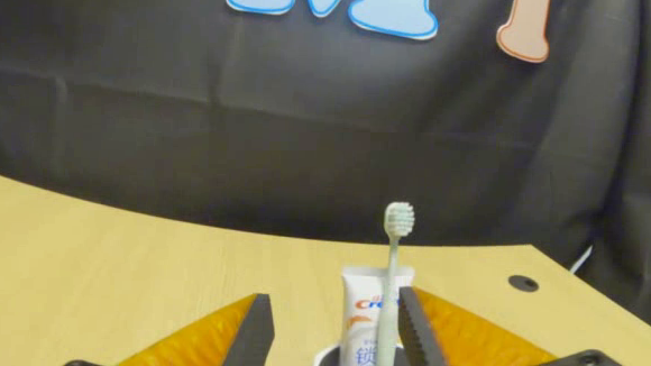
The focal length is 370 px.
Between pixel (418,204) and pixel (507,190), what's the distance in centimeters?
23.2 cm
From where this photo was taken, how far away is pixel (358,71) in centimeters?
65.0 cm
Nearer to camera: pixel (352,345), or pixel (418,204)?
Pixel (352,345)
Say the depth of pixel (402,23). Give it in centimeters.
62.8 cm
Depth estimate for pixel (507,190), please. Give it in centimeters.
77.2 cm
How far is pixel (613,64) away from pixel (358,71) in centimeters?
73.9 cm
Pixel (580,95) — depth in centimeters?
71.9 cm
